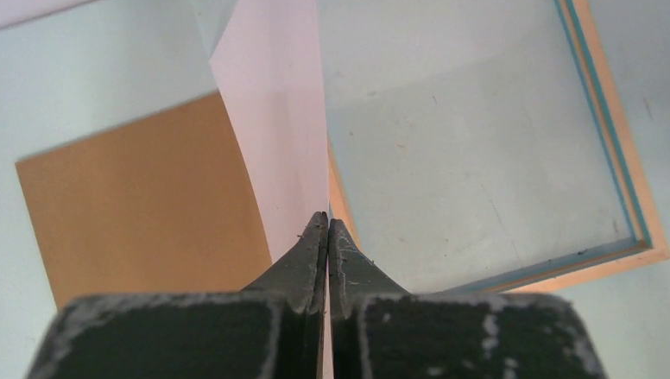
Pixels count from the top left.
Point (652, 36) is less than 100 cm from camera, true? True or false? -> True
How far from the camera would you say point (613, 146) is, in centimeters? -> 41.1 cm
distance point (613, 146) and point (647, 191)
I need it in centimeters. -> 5.8 cm
Camera distance of point (507, 120), in centimeters? -> 42.2 cm
I need the actual distance from point (483, 28) to point (507, 120), not the on-screen one. I need it in centimeters. -> 10.9 cm
Depth of point (428, 89) from the viewer, in centimeters? -> 42.7 cm
